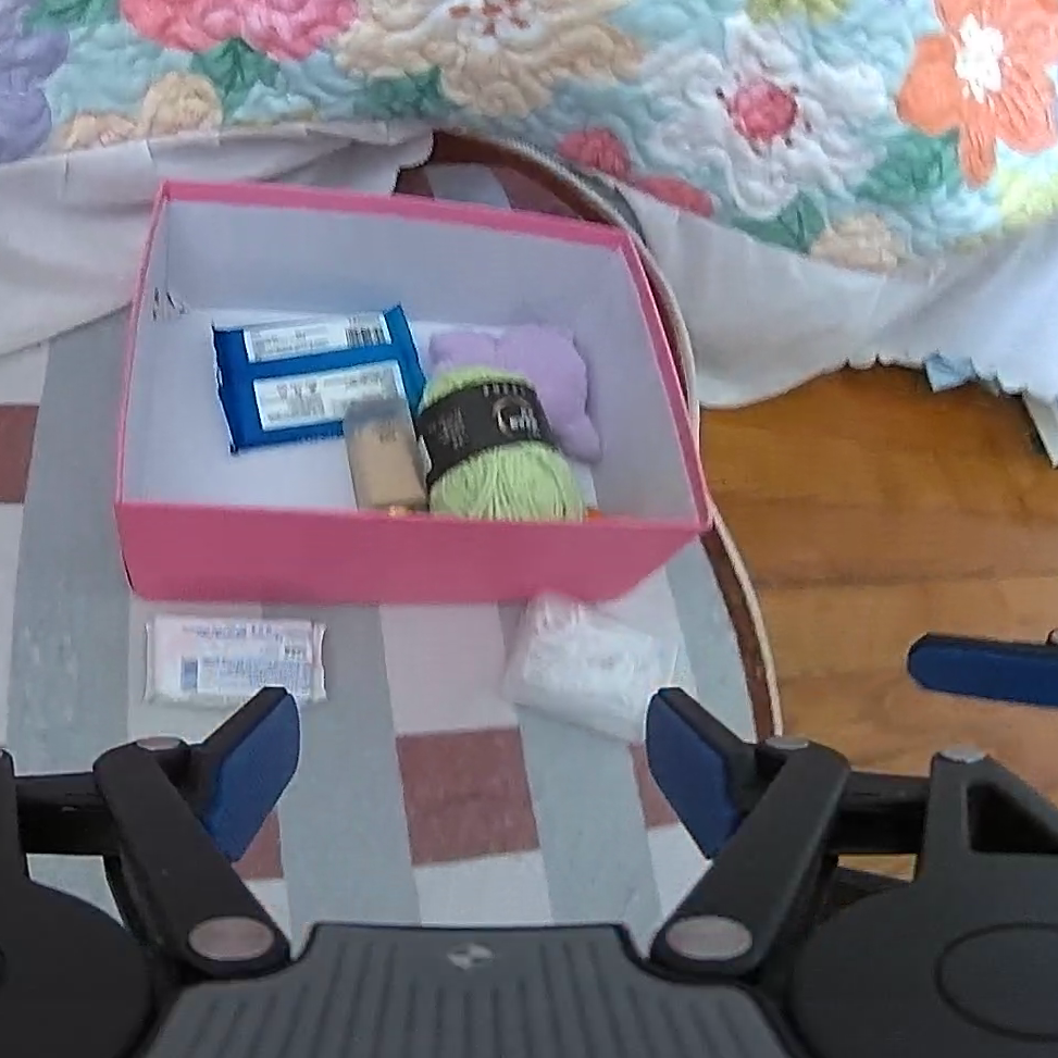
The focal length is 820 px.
(1) Viewing this image upside down (turned, not mirrored), which side of the blue wipes pack is the purple plush on, left or right? Return JSON.
Solution: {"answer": "left"}
(2) Suppose the robot is aiming for the green yarn ball but is positioned above the blue wipes pack by mistake. To fix this, should it move left or right? Return JSON.
Solution: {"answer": "right"}
(3) With x increasing rightward, is the step dx from the image centre to the pink box at (253, 527) positive? Return JSON.
Solution: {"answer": "no"}
(4) If the pink box at (253, 527) were slid straight up to the top edge of the photo, would it still be in the right half? Return JSON.
Solution: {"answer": "no"}
